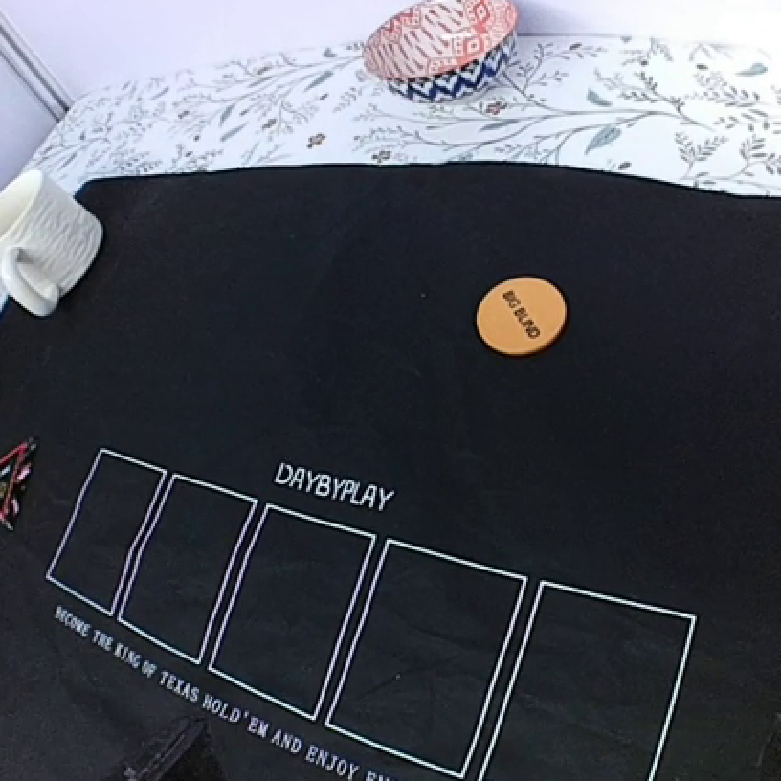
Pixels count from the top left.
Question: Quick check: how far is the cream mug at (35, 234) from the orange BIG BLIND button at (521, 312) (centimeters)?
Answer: 40.1

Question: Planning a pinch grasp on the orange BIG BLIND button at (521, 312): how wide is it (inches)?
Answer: 1.9

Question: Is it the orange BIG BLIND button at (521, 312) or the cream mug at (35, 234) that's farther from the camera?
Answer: cream mug

